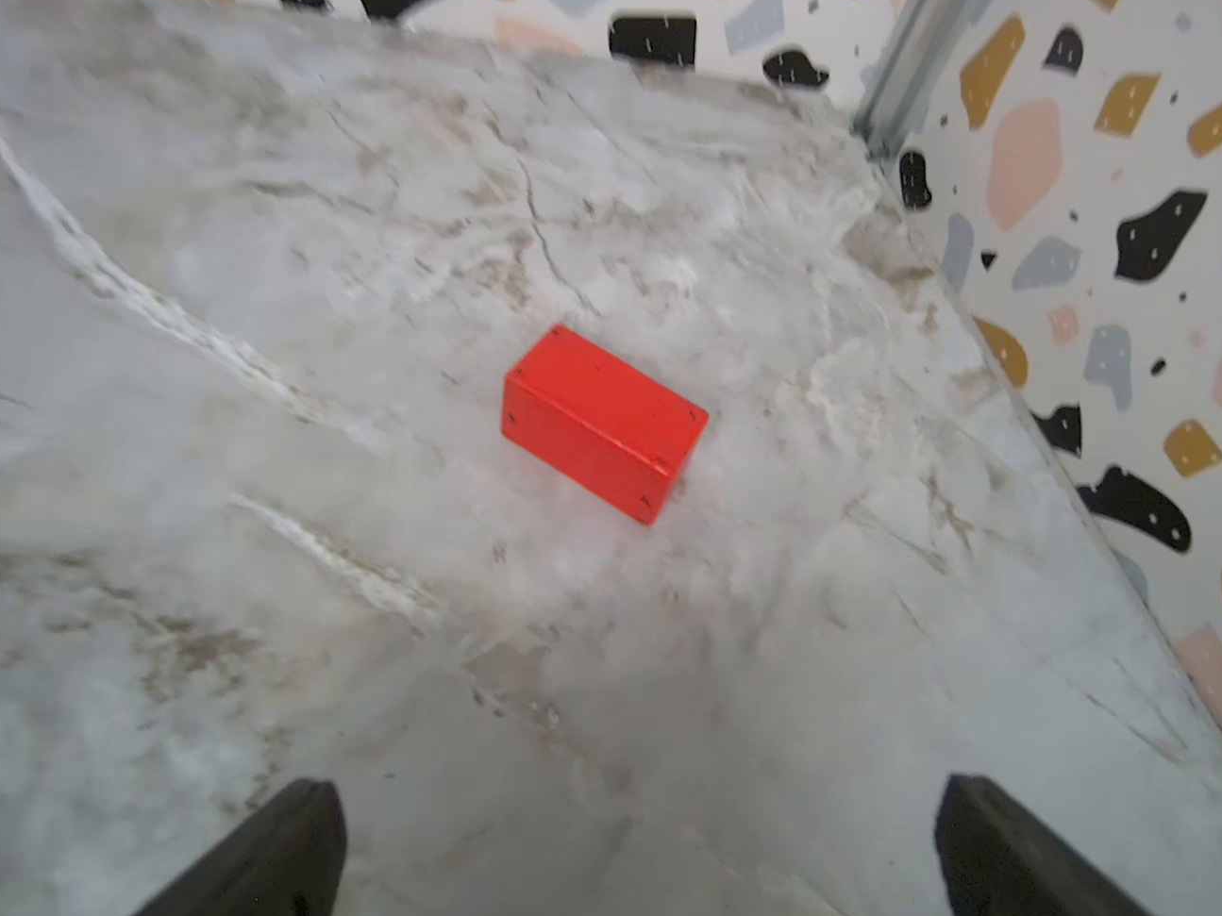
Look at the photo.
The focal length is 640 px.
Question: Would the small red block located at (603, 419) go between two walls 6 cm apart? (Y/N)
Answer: Y

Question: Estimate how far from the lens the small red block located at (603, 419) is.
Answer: About 0.188 m

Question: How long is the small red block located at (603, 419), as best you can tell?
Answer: About 0.058 m

